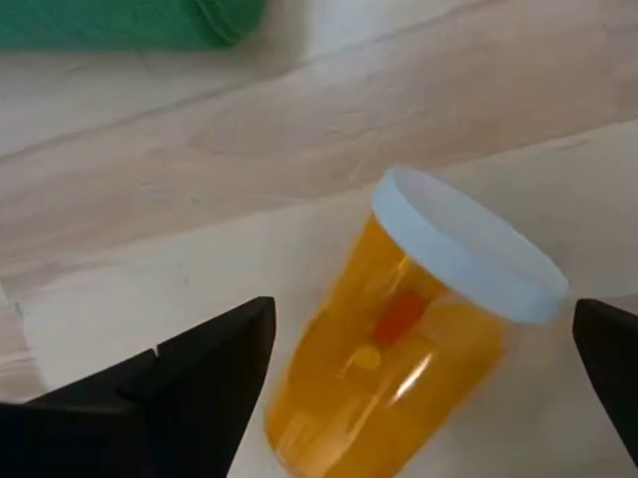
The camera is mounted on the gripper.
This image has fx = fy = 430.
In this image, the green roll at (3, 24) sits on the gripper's left.
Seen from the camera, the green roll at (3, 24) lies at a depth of 11 cm.
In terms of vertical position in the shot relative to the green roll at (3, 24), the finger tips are further down.
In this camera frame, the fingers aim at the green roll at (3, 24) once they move up.
